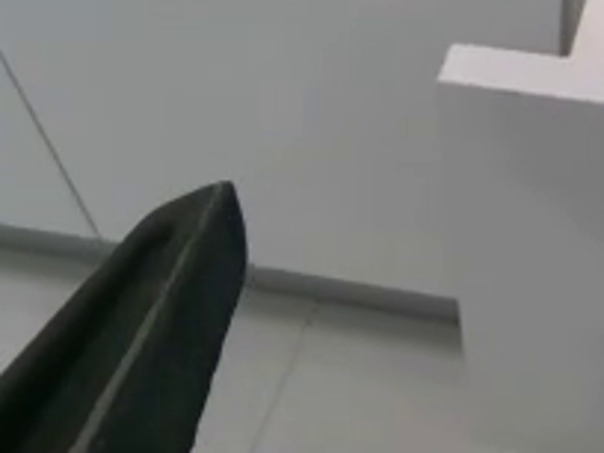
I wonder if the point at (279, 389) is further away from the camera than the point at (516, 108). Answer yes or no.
yes
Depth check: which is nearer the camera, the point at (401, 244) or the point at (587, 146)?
point at (587, 146)
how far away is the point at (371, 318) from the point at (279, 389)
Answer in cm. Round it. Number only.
10
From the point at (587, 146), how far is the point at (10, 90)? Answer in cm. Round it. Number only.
55
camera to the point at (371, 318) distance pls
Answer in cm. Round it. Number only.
88
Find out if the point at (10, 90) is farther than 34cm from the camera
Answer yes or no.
yes
